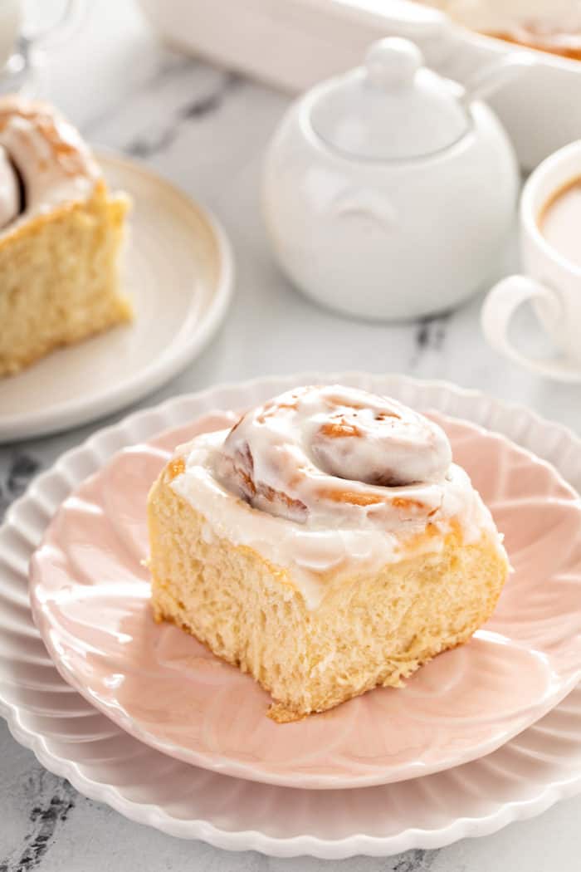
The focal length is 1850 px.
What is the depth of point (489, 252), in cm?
70.9
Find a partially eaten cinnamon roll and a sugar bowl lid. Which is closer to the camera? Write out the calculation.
Partially eaten cinnamon roll: pixel (323, 545), depth ≈ 49.5 cm
Sugar bowl lid: pixel (389, 107), depth ≈ 67.3 cm
Compare the depths: 49.5 < 67.3
Closer to the camera: partially eaten cinnamon roll
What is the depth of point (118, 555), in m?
0.562
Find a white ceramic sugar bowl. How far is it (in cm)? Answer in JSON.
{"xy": [391, 188], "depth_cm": 67.9}
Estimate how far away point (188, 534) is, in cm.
53.0
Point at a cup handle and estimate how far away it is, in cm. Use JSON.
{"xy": [506, 311], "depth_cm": 64.3}
